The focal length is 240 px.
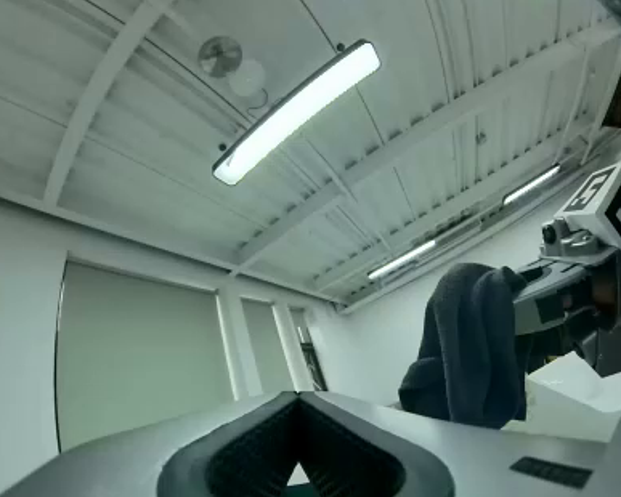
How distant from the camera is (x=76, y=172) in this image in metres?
1.260

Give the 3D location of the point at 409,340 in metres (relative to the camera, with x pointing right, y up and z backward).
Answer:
(1.833, -1.646, -4.075)

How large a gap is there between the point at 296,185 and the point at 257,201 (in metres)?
0.383

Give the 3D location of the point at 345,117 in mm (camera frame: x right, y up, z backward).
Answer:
(280, 1020, -1797)

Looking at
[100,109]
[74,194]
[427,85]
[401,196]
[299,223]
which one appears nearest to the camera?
[100,109]

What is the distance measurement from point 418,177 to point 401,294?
2501mm

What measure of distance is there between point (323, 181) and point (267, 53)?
1.239m

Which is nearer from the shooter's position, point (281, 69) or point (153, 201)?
point (281, 69)

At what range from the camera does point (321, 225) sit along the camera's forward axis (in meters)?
2.873

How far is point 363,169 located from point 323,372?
3.056 meters

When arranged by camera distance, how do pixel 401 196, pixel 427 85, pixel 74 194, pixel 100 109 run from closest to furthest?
pixel 100 109
pixel 74 194
pixel 427 85
pixel 401 196

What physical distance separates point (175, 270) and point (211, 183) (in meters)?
0.933

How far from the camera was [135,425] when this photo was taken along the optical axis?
3.863 feet

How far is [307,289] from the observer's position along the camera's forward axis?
3.783 meters

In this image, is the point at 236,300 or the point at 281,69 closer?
the point at 281,69

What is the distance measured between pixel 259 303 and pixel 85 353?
7.166ft

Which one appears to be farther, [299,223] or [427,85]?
[299,223]

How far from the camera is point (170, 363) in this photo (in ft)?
5.595

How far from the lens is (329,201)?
2269mm

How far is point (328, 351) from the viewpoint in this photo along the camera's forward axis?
3.658 meters

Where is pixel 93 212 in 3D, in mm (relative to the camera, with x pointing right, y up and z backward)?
(-1611, 315, -1438)

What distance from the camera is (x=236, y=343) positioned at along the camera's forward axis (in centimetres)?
226.0

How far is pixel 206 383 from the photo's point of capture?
186.8 centimetres
